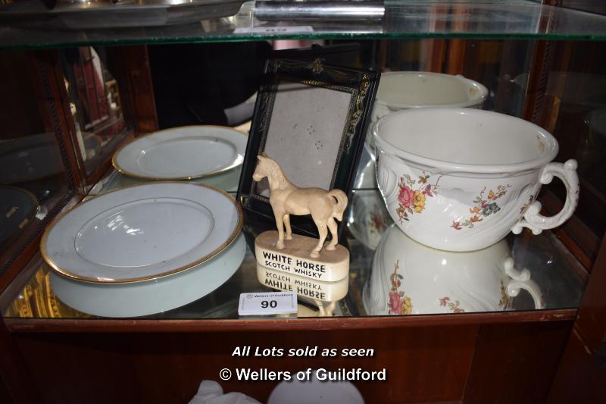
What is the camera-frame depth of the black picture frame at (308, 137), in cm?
54.9
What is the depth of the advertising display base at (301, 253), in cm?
50.5
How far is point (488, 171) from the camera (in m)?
0.48
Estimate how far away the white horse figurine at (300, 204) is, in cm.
48.5
